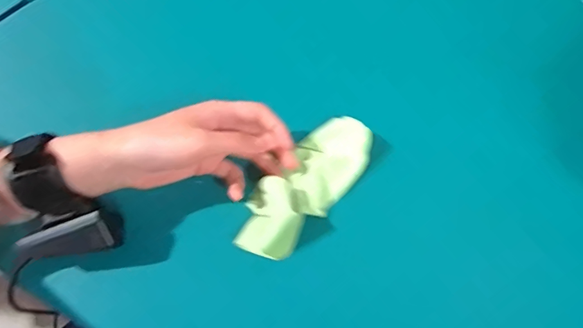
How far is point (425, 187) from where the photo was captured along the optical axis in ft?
1.788

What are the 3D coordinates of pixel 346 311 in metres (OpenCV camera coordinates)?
(0.070, 0.187, 0.529)

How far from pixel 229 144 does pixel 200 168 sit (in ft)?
0.169

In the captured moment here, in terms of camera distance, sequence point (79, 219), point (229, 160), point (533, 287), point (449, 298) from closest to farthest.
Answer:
point (79, 219)
point (229, 160)
point (533, 287)
point (449, 298)

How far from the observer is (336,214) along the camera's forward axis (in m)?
0.566

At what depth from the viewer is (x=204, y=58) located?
710 millimetres

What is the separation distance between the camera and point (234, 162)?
15.77 inches

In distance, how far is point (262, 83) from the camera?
717 mm

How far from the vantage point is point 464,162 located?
1.736 feet

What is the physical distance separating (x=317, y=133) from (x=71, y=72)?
0.404 metres

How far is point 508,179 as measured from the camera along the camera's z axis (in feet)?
1.647

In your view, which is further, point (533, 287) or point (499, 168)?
point (499, 168)

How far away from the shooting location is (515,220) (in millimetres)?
484

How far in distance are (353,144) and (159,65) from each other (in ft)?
1.388

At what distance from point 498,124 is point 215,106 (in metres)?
0.358

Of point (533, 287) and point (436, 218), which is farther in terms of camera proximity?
point (436, 218)

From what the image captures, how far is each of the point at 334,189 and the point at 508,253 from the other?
252 mm

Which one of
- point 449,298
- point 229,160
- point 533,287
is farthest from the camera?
point 449,298

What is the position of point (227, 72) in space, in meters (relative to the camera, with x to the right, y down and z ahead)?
(-0.102, -0.151, 0.725)

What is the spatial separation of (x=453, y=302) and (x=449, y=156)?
184 mm

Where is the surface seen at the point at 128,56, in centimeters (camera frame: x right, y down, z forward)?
(-23.6, -15.8, 66.5)

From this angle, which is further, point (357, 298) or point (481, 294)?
point (357, 298)

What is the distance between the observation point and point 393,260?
1.767ft
